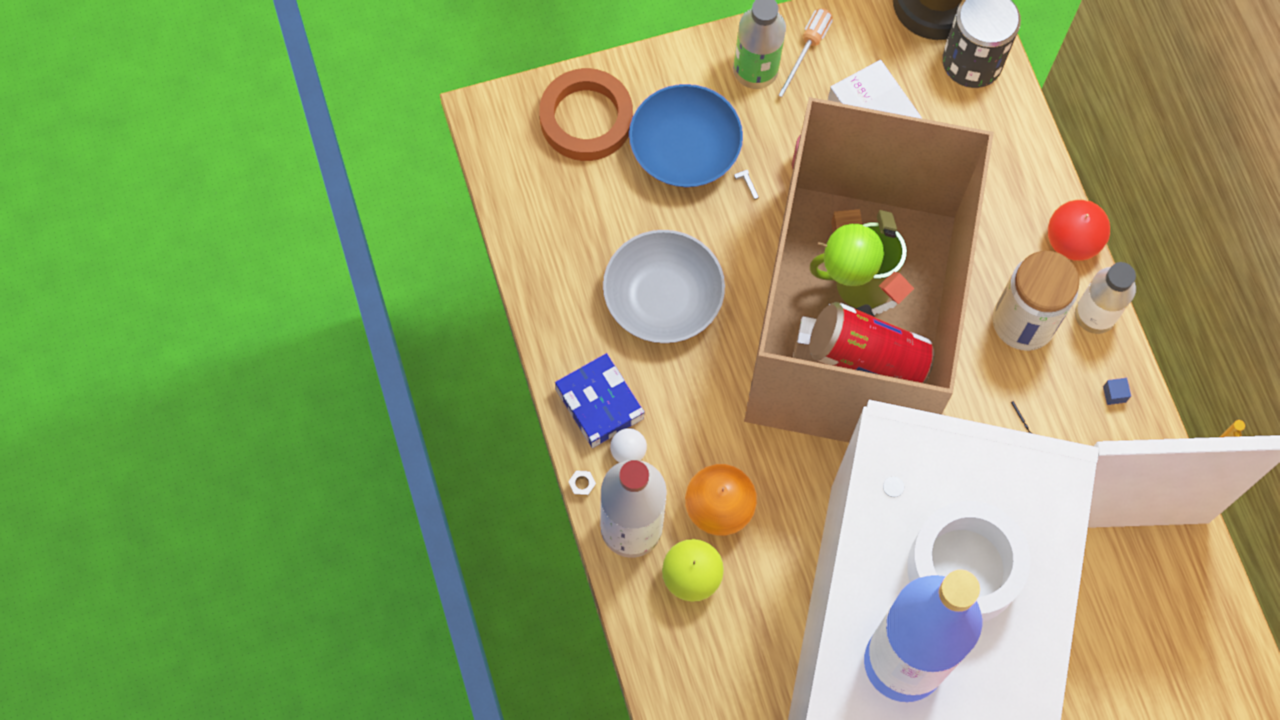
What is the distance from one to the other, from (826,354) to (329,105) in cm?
123.8

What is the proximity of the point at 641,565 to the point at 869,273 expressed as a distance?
403 mm

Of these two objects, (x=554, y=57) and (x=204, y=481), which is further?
(x=554, y=57)

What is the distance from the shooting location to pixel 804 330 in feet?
6.948

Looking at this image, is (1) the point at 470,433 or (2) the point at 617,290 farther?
(1) the point at 470,433

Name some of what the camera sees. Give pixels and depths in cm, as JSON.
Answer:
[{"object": "can", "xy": [869, 345], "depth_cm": 203.5}]

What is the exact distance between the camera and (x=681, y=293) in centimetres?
221.0

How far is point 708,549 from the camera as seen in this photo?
6.755 feet

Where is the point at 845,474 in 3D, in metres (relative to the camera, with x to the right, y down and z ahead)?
(0.208, 0.116, 1.945)

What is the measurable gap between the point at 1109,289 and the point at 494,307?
1.062 meters

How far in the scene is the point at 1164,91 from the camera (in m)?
2.445

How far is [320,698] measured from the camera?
2.681 meters

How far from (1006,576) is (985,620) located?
0.149ft

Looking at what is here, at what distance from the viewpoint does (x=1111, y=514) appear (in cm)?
207.6

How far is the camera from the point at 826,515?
2.127m

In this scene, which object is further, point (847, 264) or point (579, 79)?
point (579, 79)

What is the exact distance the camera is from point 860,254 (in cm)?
205.5

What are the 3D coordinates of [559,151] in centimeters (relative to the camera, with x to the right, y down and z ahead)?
(-9.5, -24.5, 226.6)
